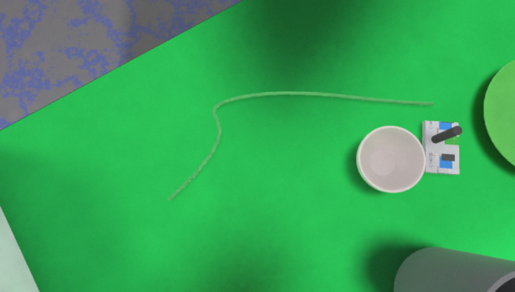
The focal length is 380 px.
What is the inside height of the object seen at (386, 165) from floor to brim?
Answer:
~0.041 m
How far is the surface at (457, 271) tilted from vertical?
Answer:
~0 degrees
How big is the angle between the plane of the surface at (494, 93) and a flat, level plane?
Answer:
~22 degrees
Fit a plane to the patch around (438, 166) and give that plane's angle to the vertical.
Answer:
~90 degrees
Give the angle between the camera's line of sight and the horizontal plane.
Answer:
~80 degrees
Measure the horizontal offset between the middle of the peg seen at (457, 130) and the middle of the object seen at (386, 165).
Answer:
~0.080 m
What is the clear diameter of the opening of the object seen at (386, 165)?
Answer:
~0.083 m
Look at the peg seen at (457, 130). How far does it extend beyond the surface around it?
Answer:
~0.062 m
